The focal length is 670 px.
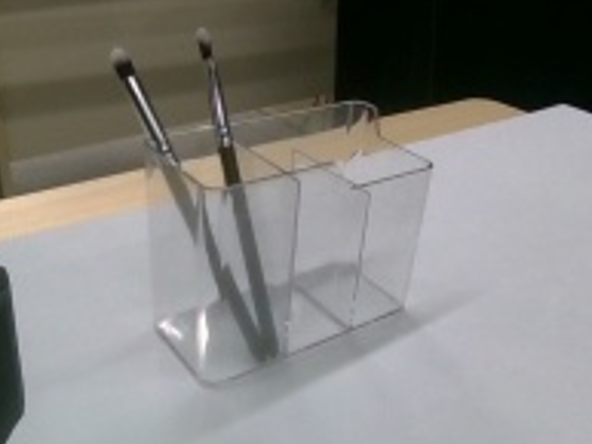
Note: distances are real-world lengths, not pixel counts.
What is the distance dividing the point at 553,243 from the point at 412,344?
15.8 centimetres

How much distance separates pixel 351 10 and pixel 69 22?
0.616 m

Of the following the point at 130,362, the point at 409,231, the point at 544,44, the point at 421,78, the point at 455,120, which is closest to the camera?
the point at 130,362

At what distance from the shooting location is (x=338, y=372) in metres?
0.315

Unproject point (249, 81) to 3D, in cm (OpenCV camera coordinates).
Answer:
(-13.0, -38.9, 185.5)

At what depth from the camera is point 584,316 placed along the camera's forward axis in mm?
372

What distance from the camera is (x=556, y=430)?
29.3 centimetres

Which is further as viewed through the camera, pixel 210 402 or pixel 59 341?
pixel 59 341

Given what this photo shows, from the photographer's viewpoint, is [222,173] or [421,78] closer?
[222,173]

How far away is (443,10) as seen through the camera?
152.3cm

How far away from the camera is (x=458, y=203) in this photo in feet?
1.601

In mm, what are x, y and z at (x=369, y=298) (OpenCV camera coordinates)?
(37, 39, 339)

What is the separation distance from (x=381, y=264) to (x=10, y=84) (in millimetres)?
1317

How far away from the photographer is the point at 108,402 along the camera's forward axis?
0.936 ft

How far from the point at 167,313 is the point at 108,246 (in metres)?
0.105

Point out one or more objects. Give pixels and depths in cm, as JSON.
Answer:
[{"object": "organizer", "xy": [289, 240], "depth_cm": 28.5}, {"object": "brushes", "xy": [225, 136], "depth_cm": 30.5}]

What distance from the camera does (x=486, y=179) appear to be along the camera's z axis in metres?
0.528

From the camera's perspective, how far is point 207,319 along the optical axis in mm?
280
